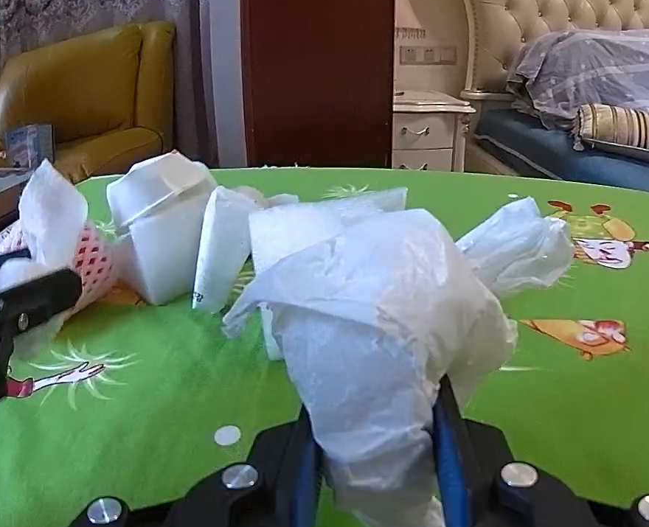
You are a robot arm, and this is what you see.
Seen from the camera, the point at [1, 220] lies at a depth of 1041 millimeters.
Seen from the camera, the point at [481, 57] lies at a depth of 1785 millimeters.
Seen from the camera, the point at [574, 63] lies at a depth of 1380 millimeters.
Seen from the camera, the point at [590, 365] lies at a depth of 220 millimeters.
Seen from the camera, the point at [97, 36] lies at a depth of 1443 millimeters.
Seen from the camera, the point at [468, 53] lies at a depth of 1818 millimeters.
